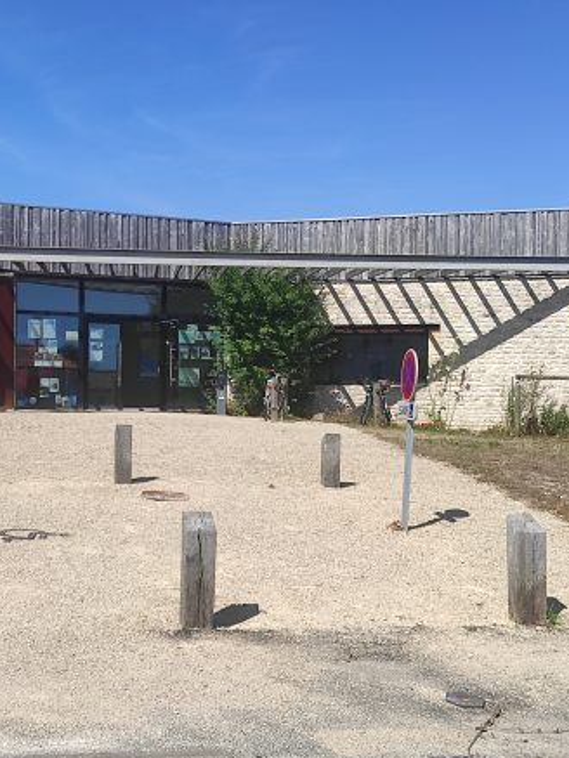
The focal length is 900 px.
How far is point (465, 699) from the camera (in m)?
5.047
